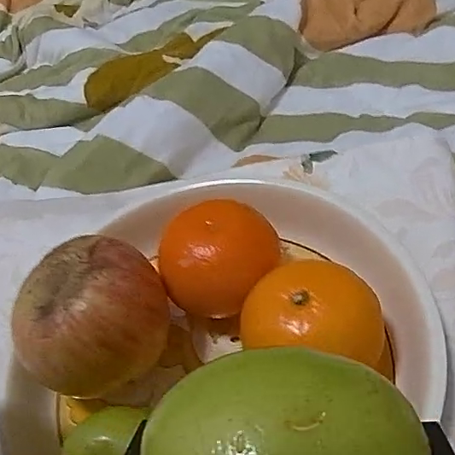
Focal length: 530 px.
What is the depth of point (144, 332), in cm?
20.6
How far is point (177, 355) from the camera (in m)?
0.248
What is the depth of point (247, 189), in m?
0.263
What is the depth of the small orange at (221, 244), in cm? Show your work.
True size ≈ 5.4 cm
Edges: (174, 302), (252, 208)
Size in the image = sqrt((252 - 174)^2 + (302 - 208)^2) = 122 px
Depth = focal length * true size / size in the image = 530 * 5.4 / 122 = 23.5 cm
